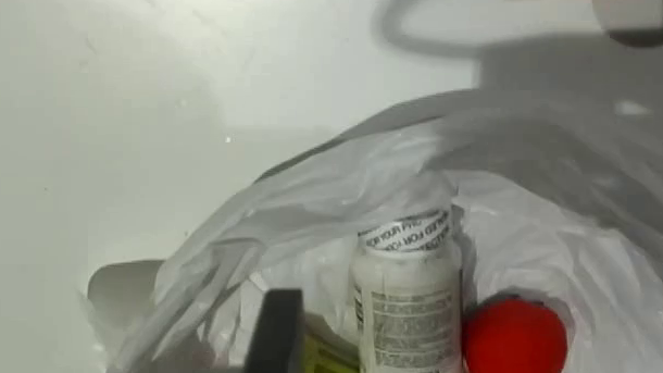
What is the depth value of pixel 320,124?
A) 10.7 cm B) 63.1 cm C) 34.9 cm D) 19.3 cm

C

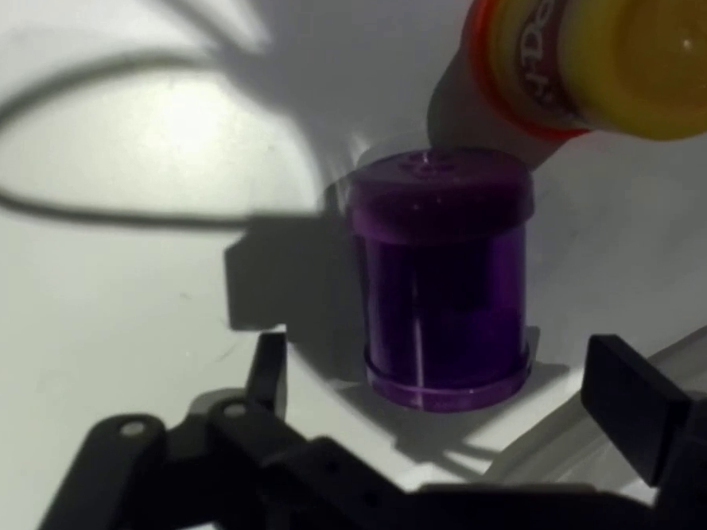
What is the depth value of pixel 178,119?
A) 8.5 cm B) 2.4 cm C) 16.0 cm D) 4.5 cm

C

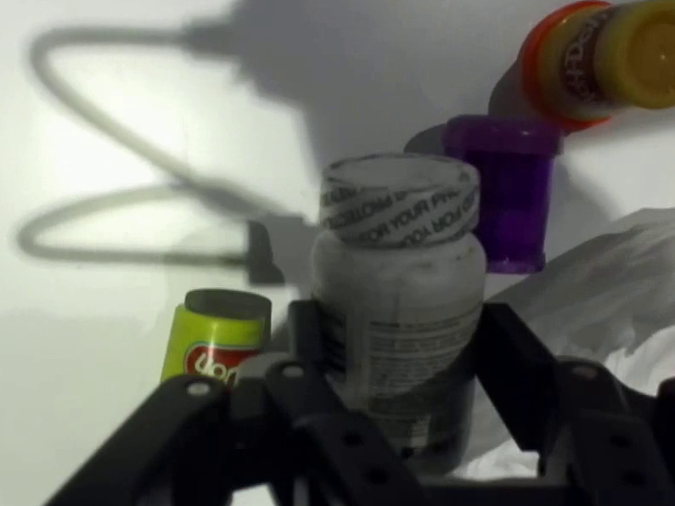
What is the depth value of pixel 542,274?
A) 17.3 cm B) 29.7 cm

B

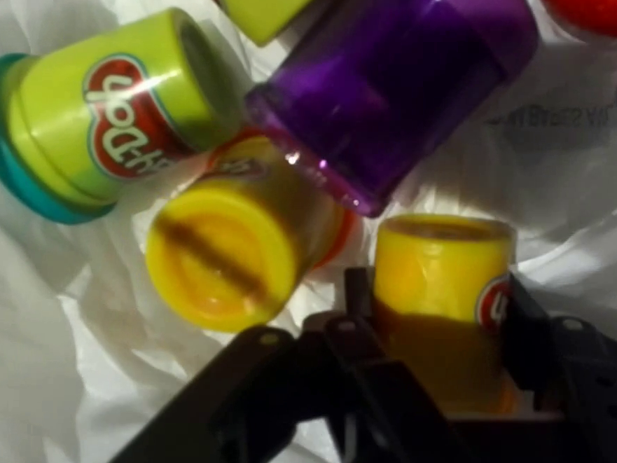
What is the depth value of pixel 437,242?
A) 21.6 cm B) 7.4 cm C) 12.7 cm

C

